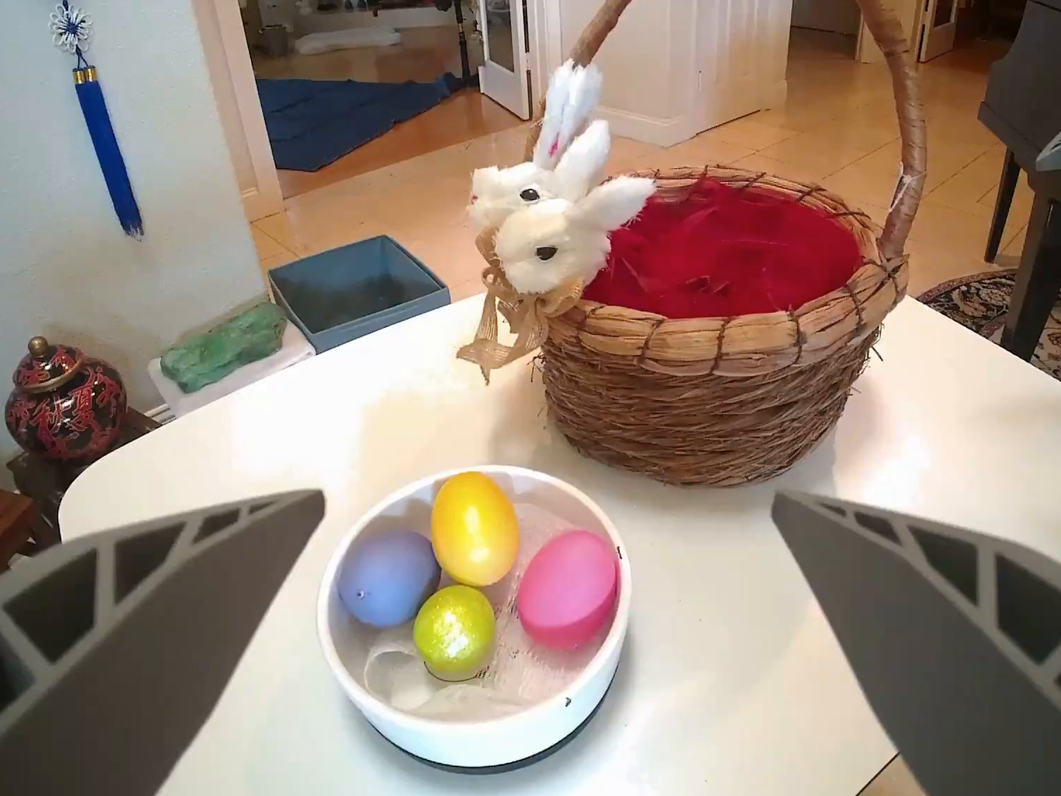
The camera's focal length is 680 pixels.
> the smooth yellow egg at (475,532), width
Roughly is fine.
4 centimetres
